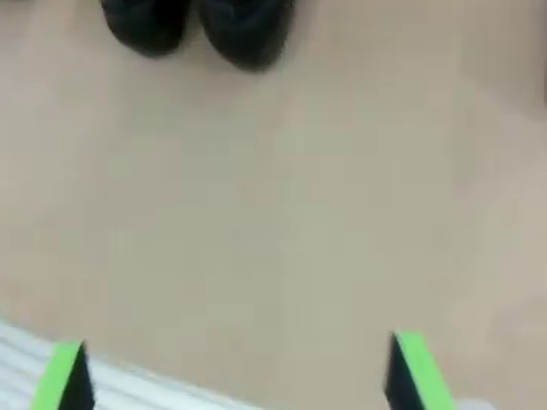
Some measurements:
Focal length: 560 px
Identify whichever of the surface at x=26, y=42 and the surface at x=372, y=72 lies farther from the camera.
Answer:
surface at x=26, y=42
Depth reading at the surface at x=249, y=20 in meters?
Answer:
0.444
Say whether the surface at x=166, y=260 is located less than 1 m from the camera that shot this. True or false?
Answer:
true
Measure how far the surface at x=292, y=258 and the surface at x=372, y=72 are from each other. (Unit: meters)
Answer:
0.186
Work out how far the surface at x=292, y=258 is from the camera's viewpoint. (Unit: meters)
Answer:
0.494
For this image, determine the depth of the surface at x=344, y=324. (Unit: meters)
Answer:
0.477
How far back from the lens is the surface at x=324, y=120 in meters?
Answer:
0.506
